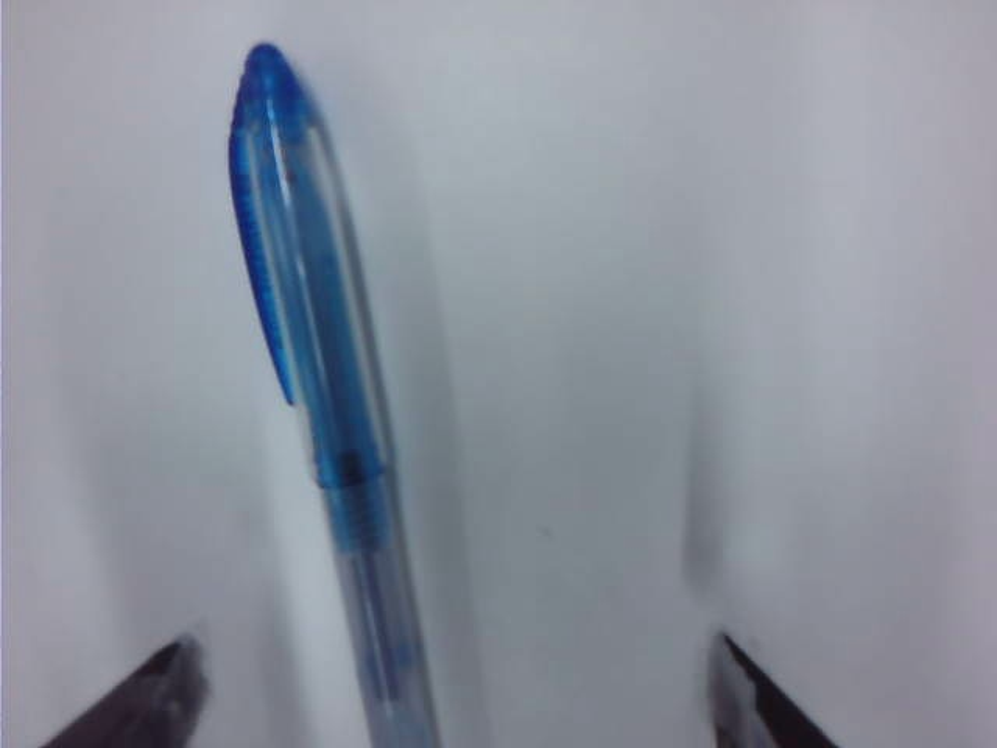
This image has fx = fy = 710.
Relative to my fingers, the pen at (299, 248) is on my left.
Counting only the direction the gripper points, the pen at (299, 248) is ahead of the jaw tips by 4.1 cm.
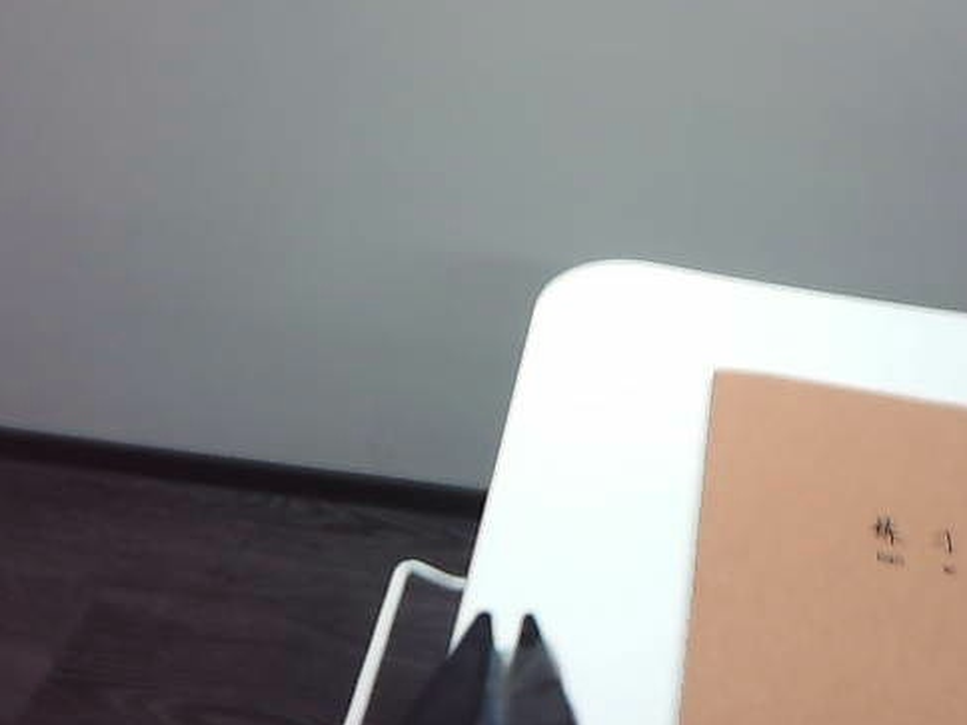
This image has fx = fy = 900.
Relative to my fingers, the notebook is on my right.
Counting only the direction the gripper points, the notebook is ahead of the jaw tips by 17.3 cm.
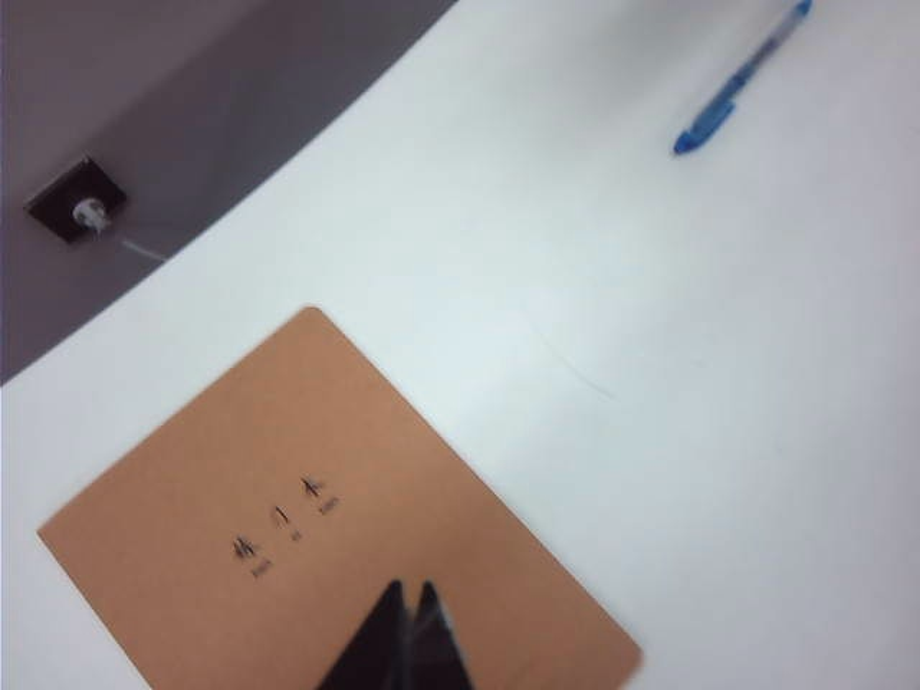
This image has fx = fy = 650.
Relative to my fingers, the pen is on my right.
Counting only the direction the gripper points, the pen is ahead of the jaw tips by 36.6 cm.
